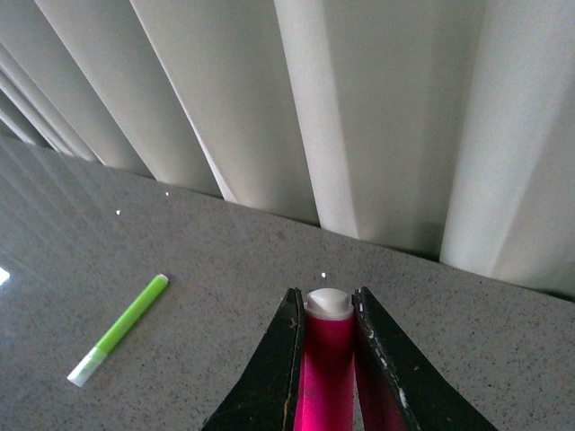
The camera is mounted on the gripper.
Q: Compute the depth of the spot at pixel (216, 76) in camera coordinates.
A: Approx. 34.2 cm
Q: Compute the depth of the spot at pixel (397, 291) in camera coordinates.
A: Approx. 35.0 cm
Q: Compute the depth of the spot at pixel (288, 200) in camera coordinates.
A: Approx. 47.3 cm
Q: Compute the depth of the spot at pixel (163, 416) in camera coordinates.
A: Approx. 31.3 cm
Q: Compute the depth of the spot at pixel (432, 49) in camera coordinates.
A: Approx. 26.3 cm
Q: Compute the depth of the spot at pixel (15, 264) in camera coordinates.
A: Approx. 49.7 cm
